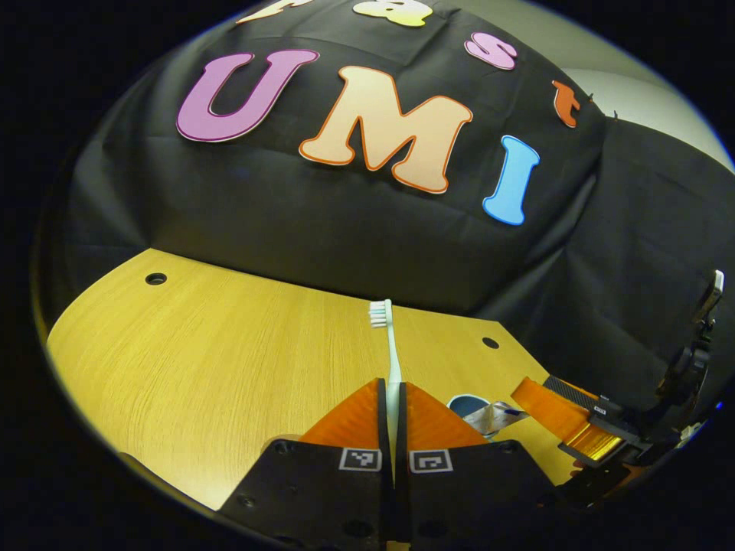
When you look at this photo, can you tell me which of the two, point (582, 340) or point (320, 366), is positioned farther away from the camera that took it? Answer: point (582, 340)
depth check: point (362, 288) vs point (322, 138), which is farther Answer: point (362, 288)
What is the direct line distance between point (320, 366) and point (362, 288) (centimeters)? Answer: 28.6
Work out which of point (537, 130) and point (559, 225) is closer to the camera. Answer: point (537, 130)
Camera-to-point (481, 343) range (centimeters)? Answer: 56.4
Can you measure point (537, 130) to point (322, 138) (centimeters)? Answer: 61.7
